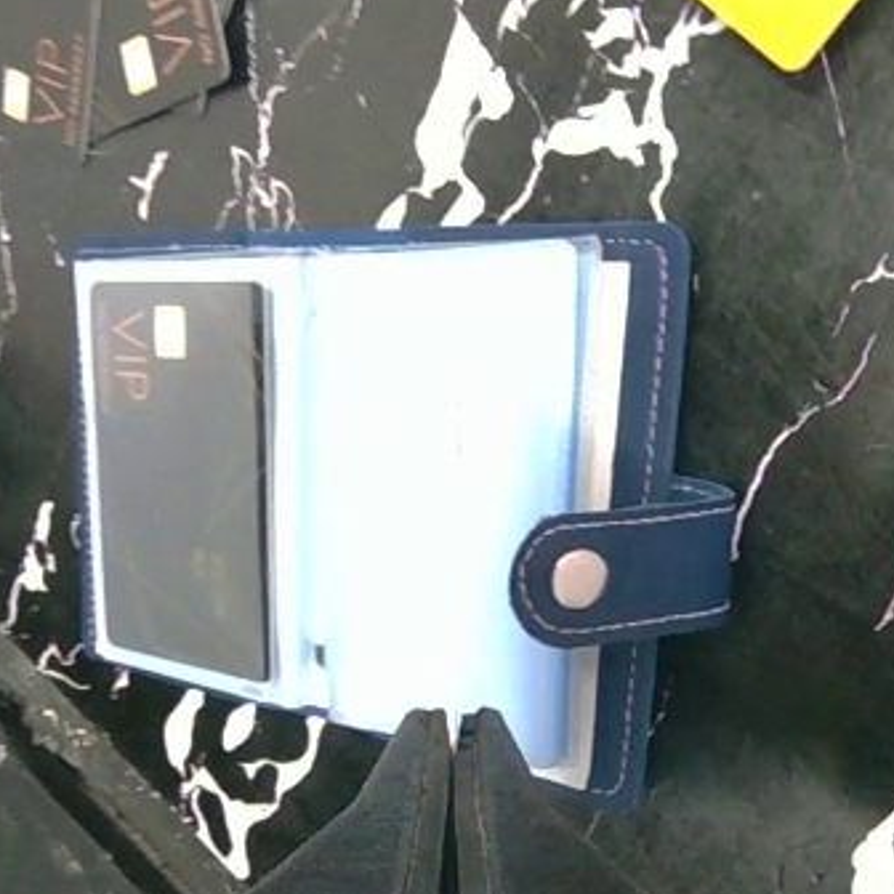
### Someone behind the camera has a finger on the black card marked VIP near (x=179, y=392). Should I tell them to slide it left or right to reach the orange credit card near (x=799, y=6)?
right

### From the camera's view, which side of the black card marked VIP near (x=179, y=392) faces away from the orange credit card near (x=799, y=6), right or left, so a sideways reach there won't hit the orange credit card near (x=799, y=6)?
left

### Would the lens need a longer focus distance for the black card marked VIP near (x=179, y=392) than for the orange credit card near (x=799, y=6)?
yes

